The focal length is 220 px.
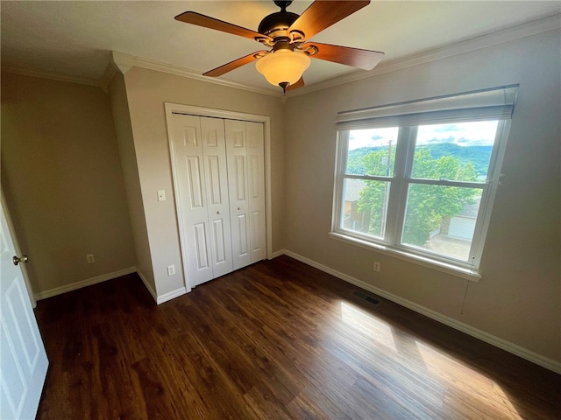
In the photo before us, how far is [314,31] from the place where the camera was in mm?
1017

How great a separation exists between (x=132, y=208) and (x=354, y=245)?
8.59 ft

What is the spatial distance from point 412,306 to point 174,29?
306 cm

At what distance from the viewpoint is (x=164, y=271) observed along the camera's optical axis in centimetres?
234

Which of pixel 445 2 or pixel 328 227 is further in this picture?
pixel 328 227

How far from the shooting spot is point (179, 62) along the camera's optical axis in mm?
2000

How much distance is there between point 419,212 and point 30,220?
3.91 meters

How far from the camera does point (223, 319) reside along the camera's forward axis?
213cm

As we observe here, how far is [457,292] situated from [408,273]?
388 millimetres

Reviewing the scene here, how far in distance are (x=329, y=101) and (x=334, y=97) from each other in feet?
0.23

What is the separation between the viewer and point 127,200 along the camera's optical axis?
2771 mm

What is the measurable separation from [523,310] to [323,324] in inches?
59.5

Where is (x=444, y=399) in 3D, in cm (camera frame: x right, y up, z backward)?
(105, -121, -142)

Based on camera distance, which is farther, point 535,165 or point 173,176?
point 173,176

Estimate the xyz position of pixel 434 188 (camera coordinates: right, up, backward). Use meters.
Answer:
(1.38, 0.19, -2.00)

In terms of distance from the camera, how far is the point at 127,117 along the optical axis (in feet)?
6.59

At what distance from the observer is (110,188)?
270 cm

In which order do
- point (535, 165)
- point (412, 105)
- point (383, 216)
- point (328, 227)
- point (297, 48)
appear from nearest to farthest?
point (297, 48), point (535, 165), point (412, 105), point (383, 216), point (328, 227)

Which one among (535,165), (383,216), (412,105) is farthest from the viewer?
(383,216)

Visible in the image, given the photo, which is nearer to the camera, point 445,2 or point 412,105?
point 445,2

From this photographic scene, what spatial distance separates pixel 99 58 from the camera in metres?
1.87

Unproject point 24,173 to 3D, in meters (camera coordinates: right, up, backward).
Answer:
(-2.53, 0.36, -2.21)

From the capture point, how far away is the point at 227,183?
8.98 ft
